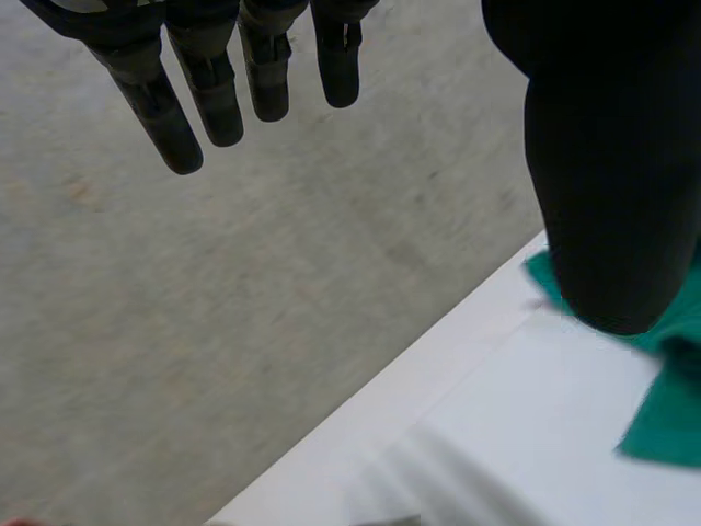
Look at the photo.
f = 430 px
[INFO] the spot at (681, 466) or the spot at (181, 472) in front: The spot at (681, 466)
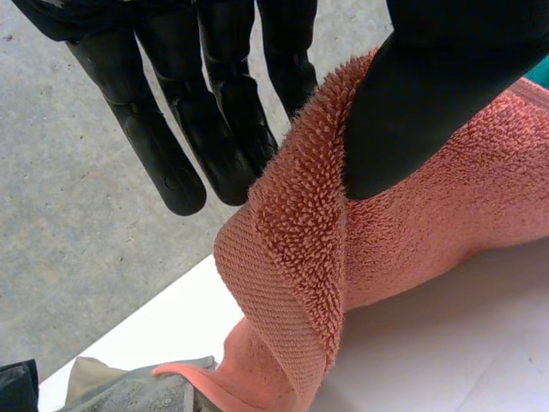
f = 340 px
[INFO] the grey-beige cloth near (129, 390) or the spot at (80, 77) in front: The grey-beige cloth near (129, 390)
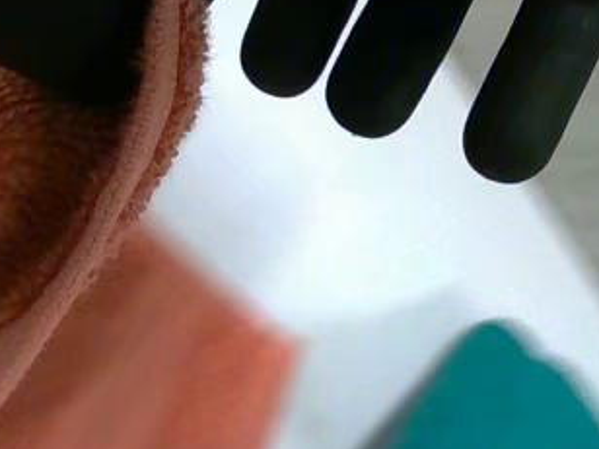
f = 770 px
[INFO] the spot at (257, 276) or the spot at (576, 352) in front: The spot at (257, 276)
